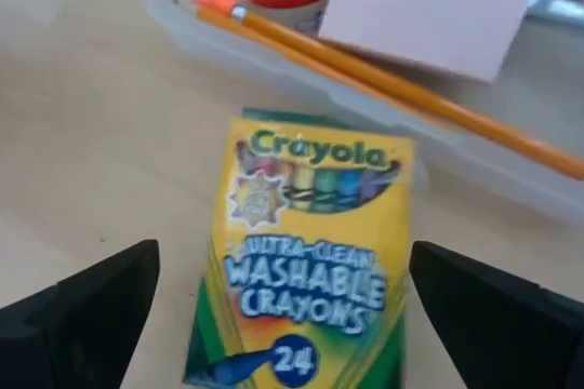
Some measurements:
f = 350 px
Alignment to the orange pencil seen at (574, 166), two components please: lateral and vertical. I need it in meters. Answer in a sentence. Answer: Centering the claw on the orange pencil seen at (574, 166) means moving it 0.128 meters right and 0.014 meters up.
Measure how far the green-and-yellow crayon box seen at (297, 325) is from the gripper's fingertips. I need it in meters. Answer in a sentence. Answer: Distance from the claw tips to the green-and-yellow crayon box seen at (297, 325) is estimated at 0.031 meters.
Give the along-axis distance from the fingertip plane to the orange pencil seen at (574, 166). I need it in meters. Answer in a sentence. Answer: Looking down the gripper's axis, the fingertips are behind the orange pencil seen at (574, 166) by 0.051 meters.
